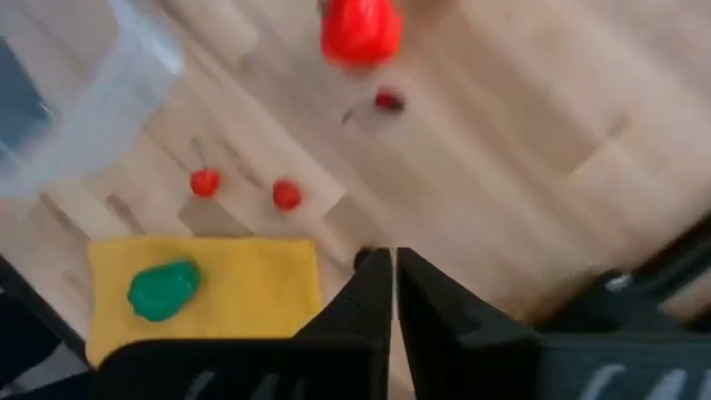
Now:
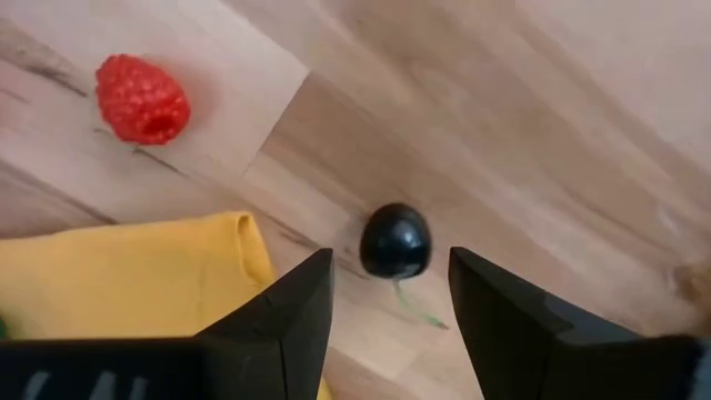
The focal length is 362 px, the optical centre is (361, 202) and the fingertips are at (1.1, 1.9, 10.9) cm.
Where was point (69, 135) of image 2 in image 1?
[251, 201]
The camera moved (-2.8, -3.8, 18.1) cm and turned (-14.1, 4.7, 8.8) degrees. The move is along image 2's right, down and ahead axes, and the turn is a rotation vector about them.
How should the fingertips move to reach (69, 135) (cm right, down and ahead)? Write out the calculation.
In image 1: (251, 201)
Lens distortion: small
With the camera's turn undone = (251, 201) rotated by (14.1, -4.7, -8.8) degrees = (208, 129)
Parallax in x = 208 − 69 = 139 px
Pixels from centre = 208 − 361 = -153 px
Depth = (focal length × move right − pixels from centre × move ahead) ÷ parallax = (362 × (-2.8) − (-153) × 18.1) ÷ 139 = (-1013.6 − (-2769.3)) ÷ 139 = 1755.7 ÷ 139 = 12.6 cm
Right of the camera ≈ -10.3 cm
Down from the camera ≈ -2.4 cm
From the fingertips = (right, down, depth) − fingertips = (-10.3, -2.4, 12.6) − (1.1, 1.9, 10.9) = (-11.4, -4.3, 1.7) cm
Between the fingers? no
